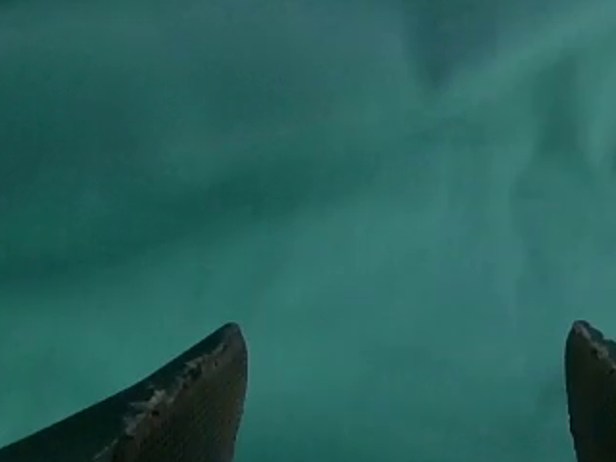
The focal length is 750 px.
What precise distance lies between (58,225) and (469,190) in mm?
138

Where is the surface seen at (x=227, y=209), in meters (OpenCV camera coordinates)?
(-0.023, -0.005, 0.221)

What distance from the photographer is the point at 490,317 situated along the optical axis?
0.908 feet

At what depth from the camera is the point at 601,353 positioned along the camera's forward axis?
11.7cm

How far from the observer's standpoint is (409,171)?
0.250 metres

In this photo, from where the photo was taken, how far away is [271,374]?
0.239m

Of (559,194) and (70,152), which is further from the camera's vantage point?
(559,194)

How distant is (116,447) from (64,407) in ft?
0.446

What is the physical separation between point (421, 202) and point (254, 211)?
62 millimetres

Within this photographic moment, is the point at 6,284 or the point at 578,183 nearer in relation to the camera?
the point at 6,284

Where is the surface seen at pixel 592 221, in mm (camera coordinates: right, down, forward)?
(117, -3, 295)

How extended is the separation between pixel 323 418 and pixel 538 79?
14.5cm

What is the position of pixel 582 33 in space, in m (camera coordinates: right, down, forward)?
(0.098, -0.070, 0.258)

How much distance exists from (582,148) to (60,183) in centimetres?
19.3

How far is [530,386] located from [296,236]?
0.125 meters

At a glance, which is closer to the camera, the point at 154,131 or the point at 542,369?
the point at 154,131

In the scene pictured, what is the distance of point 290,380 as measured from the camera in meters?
0.243

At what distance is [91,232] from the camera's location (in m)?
0.205

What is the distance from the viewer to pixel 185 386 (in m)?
0.111

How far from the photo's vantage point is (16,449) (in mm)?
91

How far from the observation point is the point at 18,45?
18.8cm
